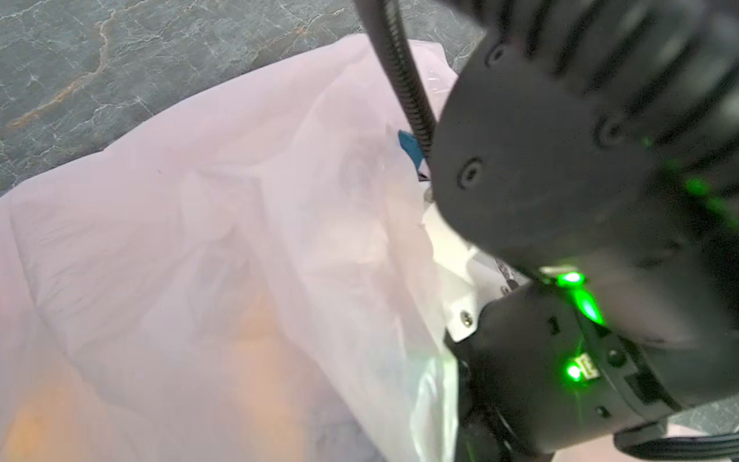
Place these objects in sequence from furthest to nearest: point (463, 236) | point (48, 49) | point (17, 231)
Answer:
point (48, 49) → point (17, 231) → point (463, 236)

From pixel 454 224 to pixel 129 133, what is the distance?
1.124 ft

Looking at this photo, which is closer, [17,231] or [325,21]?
[17,231]

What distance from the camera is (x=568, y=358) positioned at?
106 mm

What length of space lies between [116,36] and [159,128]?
3.77 inches

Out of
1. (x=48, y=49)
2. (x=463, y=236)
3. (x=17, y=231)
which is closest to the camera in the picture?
(x=463, y=236)

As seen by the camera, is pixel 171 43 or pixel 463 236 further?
pixel 171 43

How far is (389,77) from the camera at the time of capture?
0.303 ft

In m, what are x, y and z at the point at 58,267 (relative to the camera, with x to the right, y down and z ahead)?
(-0.214, 0.024, 0.310)

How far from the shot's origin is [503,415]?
0.409ft

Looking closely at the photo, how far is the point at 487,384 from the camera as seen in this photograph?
0.127 m

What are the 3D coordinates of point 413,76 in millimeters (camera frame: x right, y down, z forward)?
(11, -35, 92)

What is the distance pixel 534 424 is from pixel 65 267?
32.7 centimetres

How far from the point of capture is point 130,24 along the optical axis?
14.62 inches

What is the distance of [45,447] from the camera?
0.283 m

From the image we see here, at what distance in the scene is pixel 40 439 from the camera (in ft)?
0.934

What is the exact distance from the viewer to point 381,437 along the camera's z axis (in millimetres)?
94

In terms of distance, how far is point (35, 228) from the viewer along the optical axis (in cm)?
31.9

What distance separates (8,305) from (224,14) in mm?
270

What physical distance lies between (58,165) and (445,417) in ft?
1.184

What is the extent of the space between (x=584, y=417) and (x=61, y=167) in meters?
0.379

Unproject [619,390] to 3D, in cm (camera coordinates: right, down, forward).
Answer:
(6.7, 4.0, 9.7)
